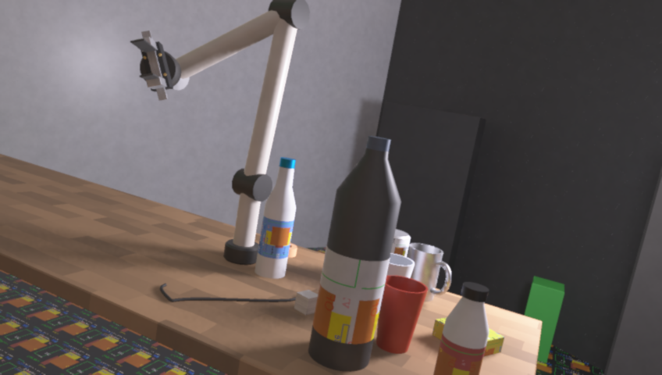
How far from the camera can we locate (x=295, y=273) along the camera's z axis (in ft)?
3.30

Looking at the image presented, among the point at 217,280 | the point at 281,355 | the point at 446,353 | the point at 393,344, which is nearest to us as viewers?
the point at 446,353

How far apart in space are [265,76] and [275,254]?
1.142 ft

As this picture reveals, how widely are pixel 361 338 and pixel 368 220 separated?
0.16 meters

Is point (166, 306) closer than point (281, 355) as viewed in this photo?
No

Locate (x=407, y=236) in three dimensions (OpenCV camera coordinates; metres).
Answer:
(0.156, 0.100, 1.016)

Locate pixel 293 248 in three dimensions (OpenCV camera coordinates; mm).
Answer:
(-85, 137, 1108)

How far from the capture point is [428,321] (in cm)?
87.9

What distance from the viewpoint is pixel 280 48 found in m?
0.97

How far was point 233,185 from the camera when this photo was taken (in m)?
1.00

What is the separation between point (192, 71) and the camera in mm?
1006

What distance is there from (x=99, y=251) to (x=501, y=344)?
0.74 meters

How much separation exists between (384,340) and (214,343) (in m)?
0.25

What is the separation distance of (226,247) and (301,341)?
348 mm

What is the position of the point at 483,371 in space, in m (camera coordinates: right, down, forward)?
(0.224, 0.270, 0.728)

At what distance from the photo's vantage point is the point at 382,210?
2.060 feet

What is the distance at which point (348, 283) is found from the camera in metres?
0.64

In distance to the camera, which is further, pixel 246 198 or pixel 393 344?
pixel 246 198

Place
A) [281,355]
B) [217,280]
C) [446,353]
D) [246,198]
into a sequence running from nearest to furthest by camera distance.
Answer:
[446,353], [281,355], [217,280], [246,198]

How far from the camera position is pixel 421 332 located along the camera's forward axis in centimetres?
82.7

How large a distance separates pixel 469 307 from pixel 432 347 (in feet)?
0.76

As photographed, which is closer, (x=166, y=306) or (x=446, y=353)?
(x=446, y=353)

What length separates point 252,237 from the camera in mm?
1014
